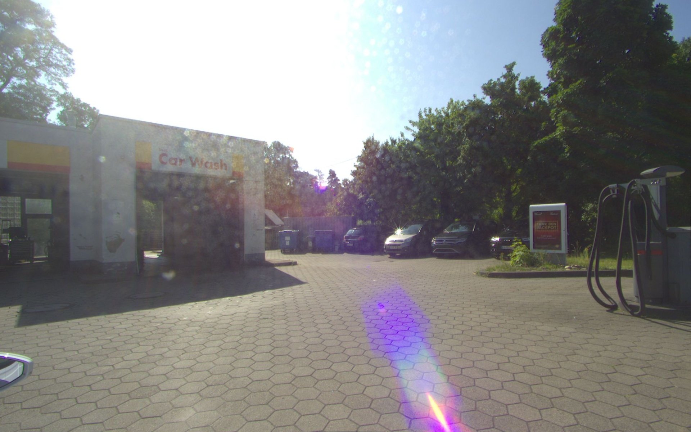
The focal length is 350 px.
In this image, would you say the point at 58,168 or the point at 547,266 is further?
the point at 58,168

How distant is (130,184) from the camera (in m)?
10.7

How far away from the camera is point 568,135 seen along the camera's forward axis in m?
12.9

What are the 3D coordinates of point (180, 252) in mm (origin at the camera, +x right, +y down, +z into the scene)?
(-9607, 1675, 20495)

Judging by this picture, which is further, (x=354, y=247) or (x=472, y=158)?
(x=354, y=247)

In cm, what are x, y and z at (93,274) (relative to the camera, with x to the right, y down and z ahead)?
(-693, 136, 971)

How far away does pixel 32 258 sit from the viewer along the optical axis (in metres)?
15.8

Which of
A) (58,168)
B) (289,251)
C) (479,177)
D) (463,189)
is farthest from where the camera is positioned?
(289,251)

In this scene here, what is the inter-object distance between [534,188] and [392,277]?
1030 cm

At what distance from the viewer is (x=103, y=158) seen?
33.4ft

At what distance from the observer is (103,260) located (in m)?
10.2

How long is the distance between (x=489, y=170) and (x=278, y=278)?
11.7 metres

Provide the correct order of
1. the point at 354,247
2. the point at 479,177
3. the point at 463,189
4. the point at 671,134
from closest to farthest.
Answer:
the point at 671,134
the point at 479,177
the point at 463,189
the point at 354,247

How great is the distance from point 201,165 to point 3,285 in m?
5.87

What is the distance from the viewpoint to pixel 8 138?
10374mm

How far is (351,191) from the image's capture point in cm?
2332

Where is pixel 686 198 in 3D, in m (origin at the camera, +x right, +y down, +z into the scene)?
(15.66, -1.07, 16.26)

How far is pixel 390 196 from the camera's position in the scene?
22.6 meters

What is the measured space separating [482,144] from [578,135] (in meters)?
4.82

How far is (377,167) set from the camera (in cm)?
2417

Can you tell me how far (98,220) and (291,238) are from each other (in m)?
11.7

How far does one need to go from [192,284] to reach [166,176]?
5.58 m

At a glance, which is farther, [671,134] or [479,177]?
[479,177]
